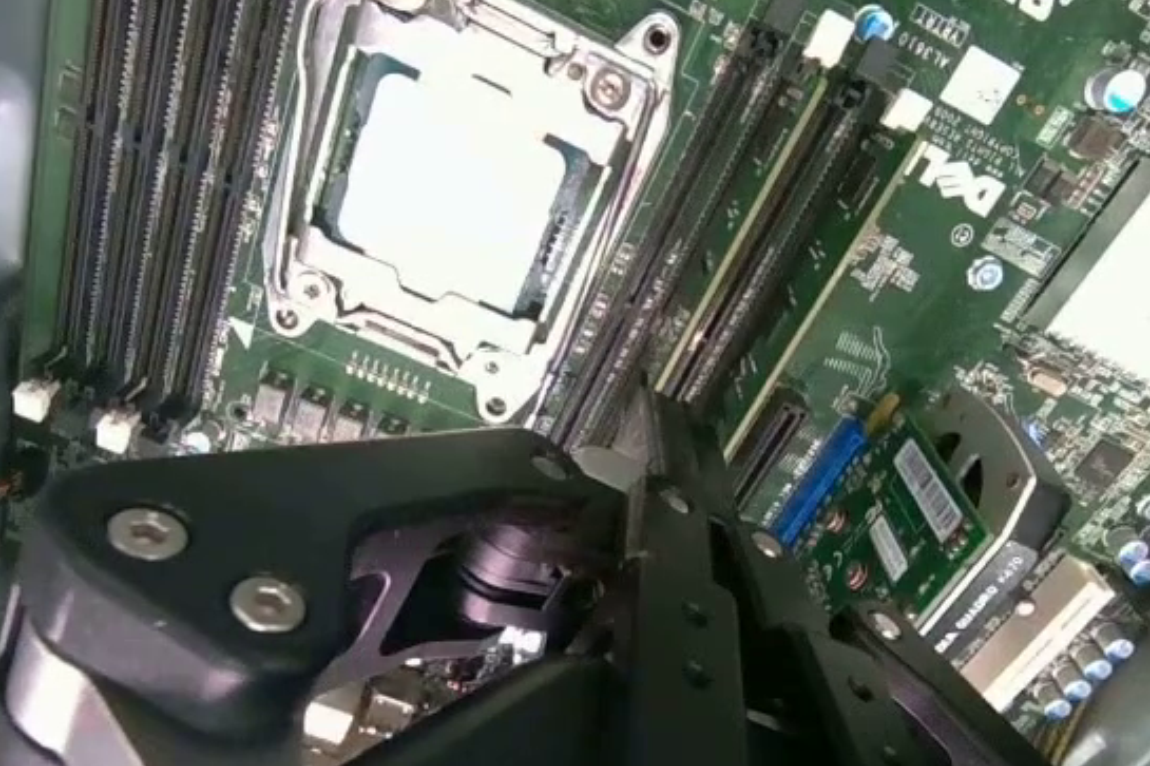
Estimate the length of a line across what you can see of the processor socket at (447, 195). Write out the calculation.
Physical span ≈ 7.7 cm
Edge pixels: (281, 167), (620, 225)
Apparent span = √((620 − 281)² + (225 − 167)²) = 344 px
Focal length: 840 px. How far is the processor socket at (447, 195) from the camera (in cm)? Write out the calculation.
Distance = focal length × physical span / apparent span = 840 × 7.7 / 344 = 18.8 cm
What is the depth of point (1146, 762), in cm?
24.0
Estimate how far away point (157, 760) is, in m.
0.064
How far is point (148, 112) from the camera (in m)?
0.181
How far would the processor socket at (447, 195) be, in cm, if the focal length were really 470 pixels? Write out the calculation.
Distance = focal length × physical span / apparent span = 470 × 7.7 / 344 = 10.5 cm
